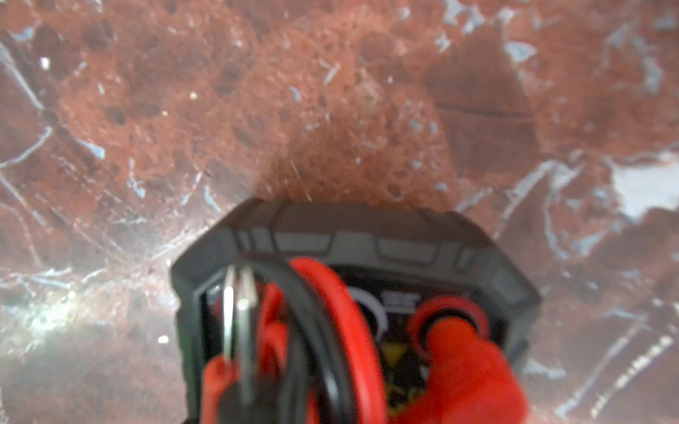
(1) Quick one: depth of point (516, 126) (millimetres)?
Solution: Roughly 78 mm.
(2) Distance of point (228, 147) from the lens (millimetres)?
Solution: 82 mm from the camera.
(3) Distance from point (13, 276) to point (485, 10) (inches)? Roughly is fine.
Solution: roughly 6 in
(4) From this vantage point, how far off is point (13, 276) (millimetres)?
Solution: Estimated at 95 mm.
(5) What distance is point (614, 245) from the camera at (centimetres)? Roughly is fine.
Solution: Maybe 9 cm.
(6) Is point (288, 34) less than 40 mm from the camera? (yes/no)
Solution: No
